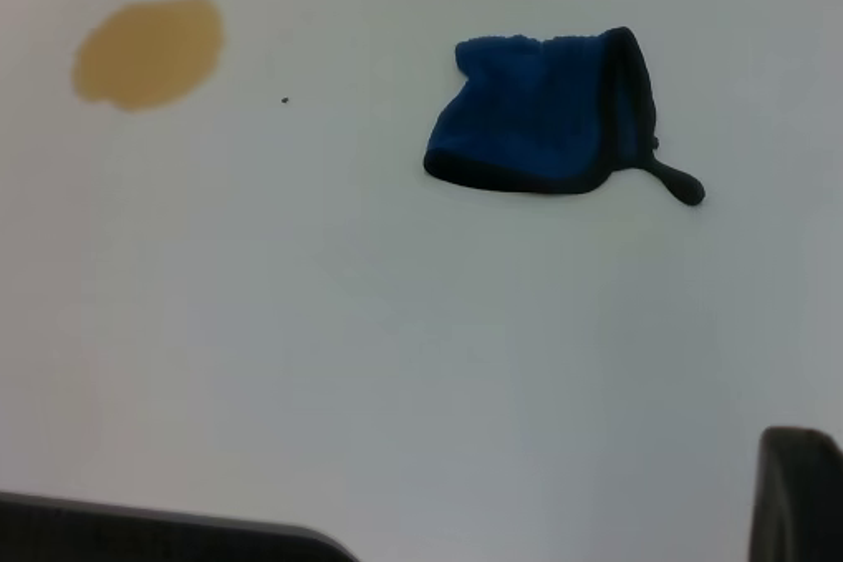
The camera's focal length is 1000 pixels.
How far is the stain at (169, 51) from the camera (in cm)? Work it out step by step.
Real span ≈ 8.6 cm
Edge pixels: (75, 64), (222, 45)
Span in pixels = √((222 − 75)² + (64 − 45)²) = 148 px
Depth = focal length × real span ÷ span in pixels = 1000 × 8.6 ÷ 148 = 58.1 cm
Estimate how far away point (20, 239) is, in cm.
54.4
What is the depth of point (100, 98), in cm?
59.4
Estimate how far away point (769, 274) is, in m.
0.528
